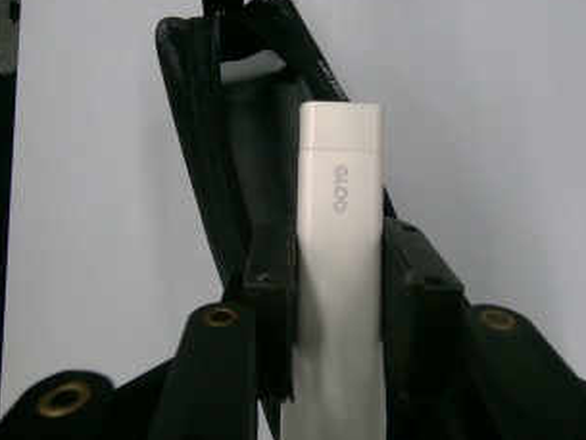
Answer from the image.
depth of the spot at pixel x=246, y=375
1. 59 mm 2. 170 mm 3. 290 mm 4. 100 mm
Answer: 1. 59 mm
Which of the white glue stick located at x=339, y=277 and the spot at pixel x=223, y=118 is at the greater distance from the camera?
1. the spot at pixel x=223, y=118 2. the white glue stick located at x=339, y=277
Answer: 1. the spot at pixel x=223, y=118
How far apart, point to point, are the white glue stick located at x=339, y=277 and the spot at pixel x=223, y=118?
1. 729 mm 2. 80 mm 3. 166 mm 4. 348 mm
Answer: 2. 80 mm
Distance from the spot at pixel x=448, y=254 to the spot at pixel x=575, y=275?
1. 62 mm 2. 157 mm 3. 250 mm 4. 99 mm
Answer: 1. 62 mm
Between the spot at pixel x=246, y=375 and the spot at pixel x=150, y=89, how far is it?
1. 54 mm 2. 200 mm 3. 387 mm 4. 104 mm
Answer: 2. 200 mm
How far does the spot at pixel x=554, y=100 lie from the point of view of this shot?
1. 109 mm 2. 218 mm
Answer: 2. 218 mm
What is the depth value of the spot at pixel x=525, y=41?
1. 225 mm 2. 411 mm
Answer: 1. 225 mm
